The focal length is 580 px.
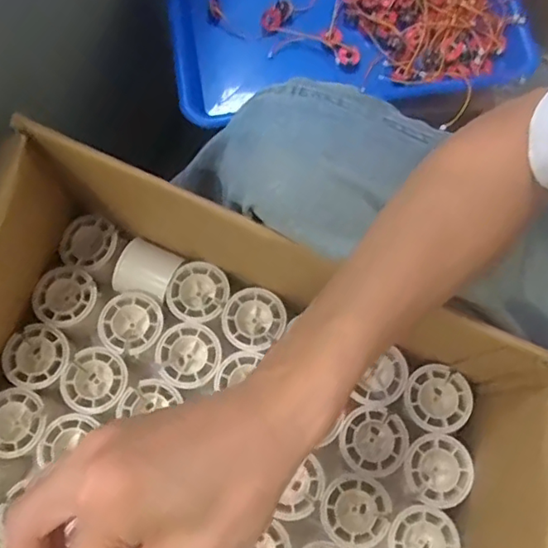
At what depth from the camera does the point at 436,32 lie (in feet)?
1.791

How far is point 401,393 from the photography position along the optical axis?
1.614 feet

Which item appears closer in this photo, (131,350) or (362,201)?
(362,201)

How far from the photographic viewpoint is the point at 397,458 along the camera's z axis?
1.562 feet

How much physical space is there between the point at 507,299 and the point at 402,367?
110 millimetres

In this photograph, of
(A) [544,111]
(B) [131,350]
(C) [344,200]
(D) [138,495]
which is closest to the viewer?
(D) [138,495]

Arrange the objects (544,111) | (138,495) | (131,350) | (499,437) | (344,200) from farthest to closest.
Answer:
(131,350)
(499,437)
(344,200)
(544,111)
(138,495)

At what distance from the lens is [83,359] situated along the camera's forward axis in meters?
0.506

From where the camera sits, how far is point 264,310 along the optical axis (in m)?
0.519

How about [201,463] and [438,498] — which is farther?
[438,498]

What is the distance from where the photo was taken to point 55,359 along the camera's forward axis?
1.669 feet

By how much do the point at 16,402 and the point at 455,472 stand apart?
0.365 meters

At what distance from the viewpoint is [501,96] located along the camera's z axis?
0.547m

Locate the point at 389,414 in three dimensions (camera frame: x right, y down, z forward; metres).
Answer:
(0.095, 0.116, 0.486)

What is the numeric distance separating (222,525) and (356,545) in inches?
10.64

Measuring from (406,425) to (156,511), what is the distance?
308 millimetres

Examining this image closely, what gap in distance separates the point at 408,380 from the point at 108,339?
0.849ft

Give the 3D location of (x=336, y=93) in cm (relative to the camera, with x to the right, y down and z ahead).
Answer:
(4.1, -11.8, 37.6)

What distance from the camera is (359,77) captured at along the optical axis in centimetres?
56.6

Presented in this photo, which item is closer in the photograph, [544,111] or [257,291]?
[544,111]

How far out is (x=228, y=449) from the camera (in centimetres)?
23.7

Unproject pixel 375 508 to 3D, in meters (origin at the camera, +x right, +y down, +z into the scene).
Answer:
(0.080, 0.186, 0.470)

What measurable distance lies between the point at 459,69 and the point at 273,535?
445 millimetres
